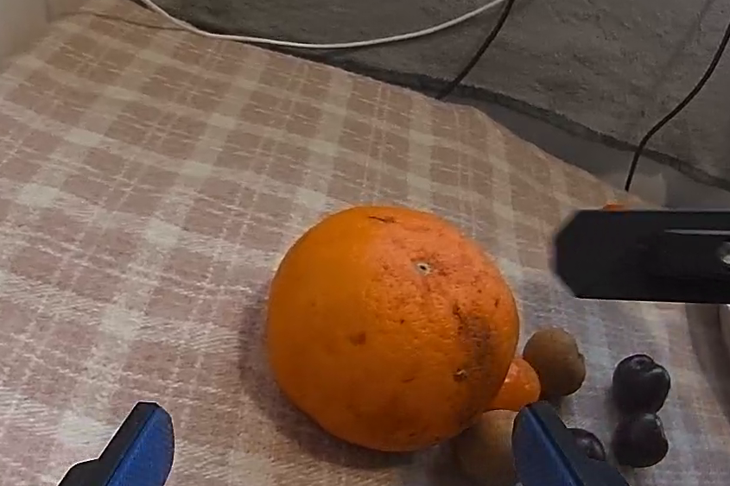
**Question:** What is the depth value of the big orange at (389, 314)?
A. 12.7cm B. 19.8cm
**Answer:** A.

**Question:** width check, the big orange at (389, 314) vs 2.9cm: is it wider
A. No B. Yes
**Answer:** B.

